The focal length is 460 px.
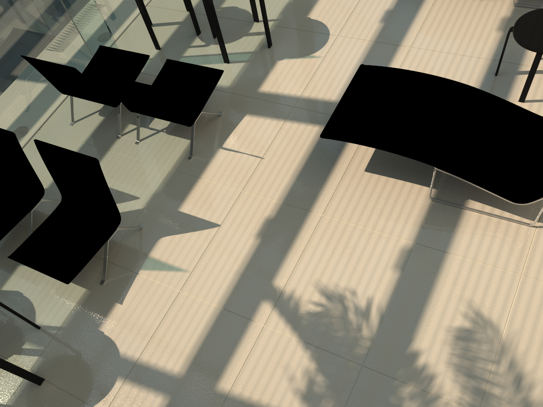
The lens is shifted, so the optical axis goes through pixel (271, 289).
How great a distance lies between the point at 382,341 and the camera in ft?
11.3

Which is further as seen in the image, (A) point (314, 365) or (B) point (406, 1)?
(B) point (406, 1)

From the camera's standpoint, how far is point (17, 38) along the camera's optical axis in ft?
15.3

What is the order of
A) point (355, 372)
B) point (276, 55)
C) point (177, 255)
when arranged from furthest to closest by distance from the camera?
point (276, 55) → point (177, 255) → point (355, 372)

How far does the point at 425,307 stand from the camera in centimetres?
351

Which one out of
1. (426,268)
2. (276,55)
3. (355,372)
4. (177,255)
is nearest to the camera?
(355,372)

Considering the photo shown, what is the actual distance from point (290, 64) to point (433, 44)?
150 cm

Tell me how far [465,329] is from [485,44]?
314cm

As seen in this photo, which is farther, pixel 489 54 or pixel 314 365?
pixel 489 54

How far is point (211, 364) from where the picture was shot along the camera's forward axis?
3589 millimetres

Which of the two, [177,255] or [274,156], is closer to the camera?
[177,255]

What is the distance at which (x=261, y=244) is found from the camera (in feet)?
13.2

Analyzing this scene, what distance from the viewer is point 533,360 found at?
320 cm

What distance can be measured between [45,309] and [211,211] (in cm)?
171

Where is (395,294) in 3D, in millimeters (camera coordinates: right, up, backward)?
(963, -42, -3596)

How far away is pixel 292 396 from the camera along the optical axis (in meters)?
3.37

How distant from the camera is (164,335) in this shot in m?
3.77

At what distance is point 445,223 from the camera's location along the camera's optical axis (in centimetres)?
381

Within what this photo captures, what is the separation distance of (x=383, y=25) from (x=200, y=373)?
4228mm

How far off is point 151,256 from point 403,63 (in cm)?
321

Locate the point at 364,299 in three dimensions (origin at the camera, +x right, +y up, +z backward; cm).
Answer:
(73, -8, -362)

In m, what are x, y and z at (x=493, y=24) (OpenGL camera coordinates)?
(2.29, 2.74, -4.78)

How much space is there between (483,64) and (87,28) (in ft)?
13.9
